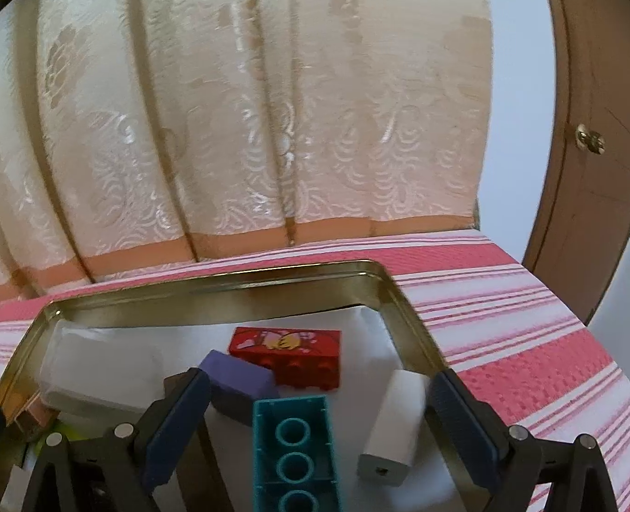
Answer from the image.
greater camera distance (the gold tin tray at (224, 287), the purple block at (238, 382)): The gold tin tray.
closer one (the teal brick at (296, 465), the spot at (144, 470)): The spot at (144, 470).
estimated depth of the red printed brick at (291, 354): 14.5 cm.
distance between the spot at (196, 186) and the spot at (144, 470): 27.1 cm.
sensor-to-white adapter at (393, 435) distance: 9.5 cm.
